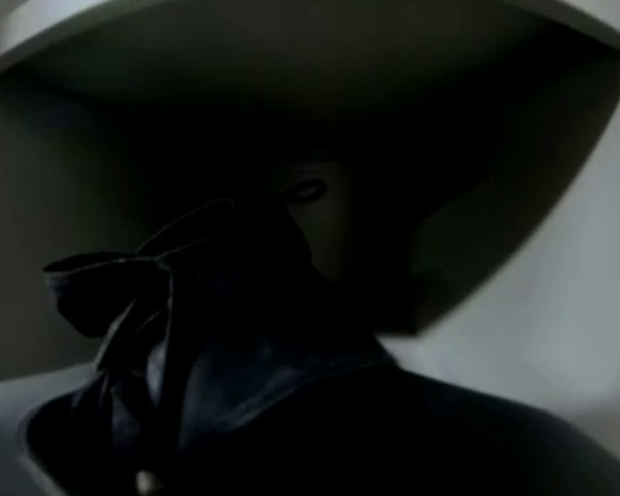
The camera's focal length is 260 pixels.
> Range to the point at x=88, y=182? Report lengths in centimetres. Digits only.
14.6
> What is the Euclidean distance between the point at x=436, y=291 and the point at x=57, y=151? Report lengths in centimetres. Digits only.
32.3
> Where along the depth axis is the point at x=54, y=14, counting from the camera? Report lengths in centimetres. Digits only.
3.8
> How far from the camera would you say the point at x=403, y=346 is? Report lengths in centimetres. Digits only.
26.4
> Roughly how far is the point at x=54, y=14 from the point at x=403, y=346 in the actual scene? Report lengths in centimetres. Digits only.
33.4
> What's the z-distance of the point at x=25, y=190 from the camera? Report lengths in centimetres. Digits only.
9.3
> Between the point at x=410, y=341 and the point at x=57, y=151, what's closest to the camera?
point at x=57, y=151
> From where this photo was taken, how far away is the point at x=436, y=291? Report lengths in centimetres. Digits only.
24.1
